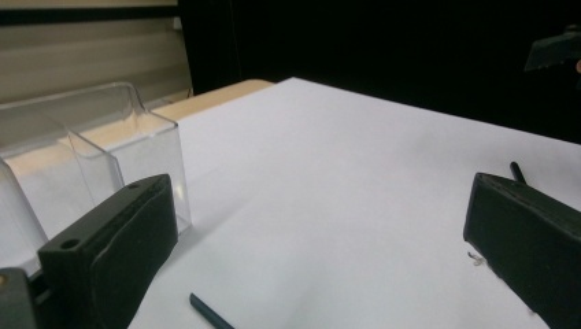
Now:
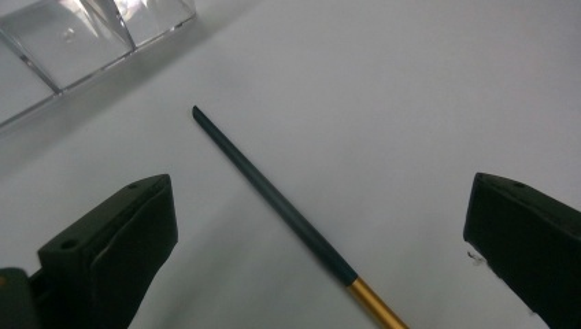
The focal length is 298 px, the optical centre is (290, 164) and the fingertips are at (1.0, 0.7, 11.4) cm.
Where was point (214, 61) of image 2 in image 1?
[206, 256]
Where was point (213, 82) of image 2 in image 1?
[206, 272]
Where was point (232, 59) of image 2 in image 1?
[220, 252]
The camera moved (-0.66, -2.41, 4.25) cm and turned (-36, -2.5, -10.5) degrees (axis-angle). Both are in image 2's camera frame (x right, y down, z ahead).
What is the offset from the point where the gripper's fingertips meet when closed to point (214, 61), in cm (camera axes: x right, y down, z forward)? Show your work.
Same point in image 1: (206, 256)
Lens distortion: small
Without the rotation = (206, 256) rotated by (36, 2.5, 10.5) degrees = (221, 47)
Shift in y = 47 - 61 = -14 px
Pixels from centre = 47 - 164 = -117 px
Depth = (focal length × move down - pixels from centre × move ahead) / shift = (298 × (-2.41) - (-117) × 4.25) / (-14) = (-718.18 - (-497.25)) / (-14) = -220.93 / (-14) = 15.8 cm
Right of the camera = (x - centre x) × depth / focal length = (214 - 290) × 15.8 / 298 = -4.0 cm
Down from the camera = (y - centre y) × depth / focal length = (61 - 164) × 15.8 / 298 = -5.5 cm
From the fingertips = (right, down, depth) - fingertips = (-4.0, -5.5, 15.8) - (1.0, 0.7, 11.4) = (-5.0, -6.2, 4.4) cm
If I closed now, would that point be between the fingertips? no
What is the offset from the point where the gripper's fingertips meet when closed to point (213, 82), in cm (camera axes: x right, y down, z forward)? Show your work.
Same point in image 1: (206, 272)
Lens distortion: small
Without the rotation = (206, 272) rotated by (36, 2.5, 10.5) degrees = (220, 63)
Shift in y = 63 - 82 = -19 px
Pixels from centre = 63 - 164 = -101 px
Depth = (focal length × move down - pixels from centre × move ahead) / shift = (298 × (-2.41) - (-101) × 4.25) / (-19) = (-718.18 - (-429.25)) / (-19) = -288.93 / (-19) = 15.2 cm
Right of the camera = (x - centre x) × depth / focal length = (213 - 290) × 15.2 / 298 = -3.9 cm
Down from the camera = (y - centre y) × depth / focal length = (82 - 164) × 15.2 / 298 = -4.2 cm
From the fingertips = (right, down, depth) - fingertips = (-3.9, -4.2, 15.2) - (1.0, 0.7, 11.4) = (-4.9, -4.9, 3.8) cm
If I closed now, would that point be between the fingertips? no
